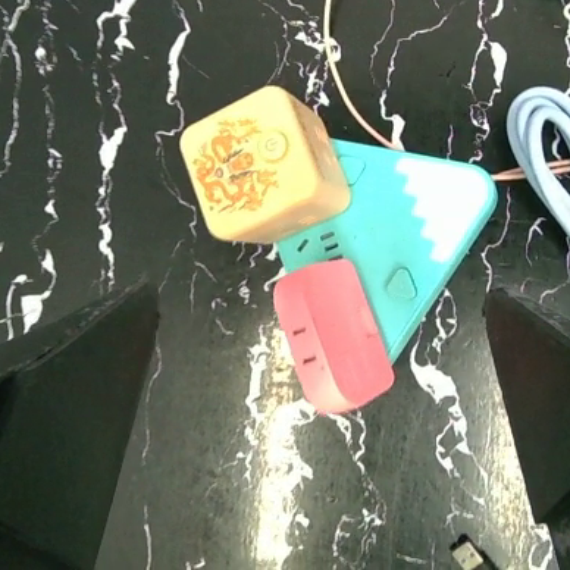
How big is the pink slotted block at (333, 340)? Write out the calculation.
Real size ≈ 6.4 cm
Endpoints: (306, 266), (357, 407)
Apparent size = sqrt((357 - 306)^2 + (407 - 266)^2) = 150 px
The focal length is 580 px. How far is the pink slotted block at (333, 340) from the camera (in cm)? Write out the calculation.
Distance from the camera = focal length * real size / apparent size = 580 * 6.4 / 150 = 24.7 cm
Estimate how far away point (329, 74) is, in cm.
34.9
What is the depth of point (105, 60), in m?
0.367
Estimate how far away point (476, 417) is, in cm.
31.2
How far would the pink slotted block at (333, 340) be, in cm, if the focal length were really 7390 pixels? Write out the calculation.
Distance from the camera = focal length * real size / apparent size = 7390 * 6.4 / 150 = 315.3 cm
